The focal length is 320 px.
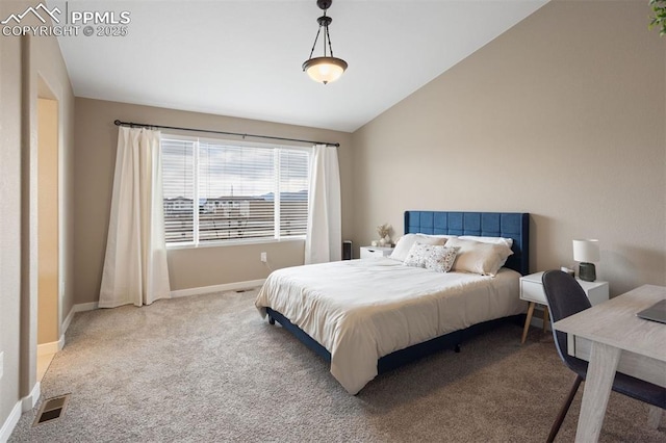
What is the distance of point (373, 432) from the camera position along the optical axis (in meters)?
1.77

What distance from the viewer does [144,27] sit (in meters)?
2.89

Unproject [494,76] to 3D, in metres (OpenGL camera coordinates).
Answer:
(1.84, 1.65, -3.61)

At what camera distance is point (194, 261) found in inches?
177

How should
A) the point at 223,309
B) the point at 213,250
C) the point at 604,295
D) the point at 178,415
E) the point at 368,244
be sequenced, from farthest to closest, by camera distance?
the point at 368,244 > the point at 213,250 > the point at 223,309 > the point at 604,295 > the point at 178,415

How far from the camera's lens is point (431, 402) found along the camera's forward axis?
2.03 m

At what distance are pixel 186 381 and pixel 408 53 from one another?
3.92 metres

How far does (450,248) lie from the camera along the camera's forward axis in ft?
11.3

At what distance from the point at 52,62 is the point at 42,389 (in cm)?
256

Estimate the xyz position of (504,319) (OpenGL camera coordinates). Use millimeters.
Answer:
(1705, -979, -3154)

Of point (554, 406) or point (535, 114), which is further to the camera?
point (535, 114)

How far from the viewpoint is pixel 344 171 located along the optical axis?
5824mm

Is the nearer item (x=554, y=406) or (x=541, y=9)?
(x=554, y=406)

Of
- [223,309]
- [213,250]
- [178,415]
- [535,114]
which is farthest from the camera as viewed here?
[213,250]

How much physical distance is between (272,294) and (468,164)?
2.81m

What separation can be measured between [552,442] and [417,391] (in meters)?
0.76

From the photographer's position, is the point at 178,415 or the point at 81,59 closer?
the point at 178,415

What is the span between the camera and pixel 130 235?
13.1ft

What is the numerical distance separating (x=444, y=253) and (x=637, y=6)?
2.59m

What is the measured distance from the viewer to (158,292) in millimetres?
4184

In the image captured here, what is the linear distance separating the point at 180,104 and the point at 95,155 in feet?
3.96

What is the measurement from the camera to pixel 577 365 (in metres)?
1.61

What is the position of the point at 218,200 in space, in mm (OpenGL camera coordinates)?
(-1712, 318, -4715)
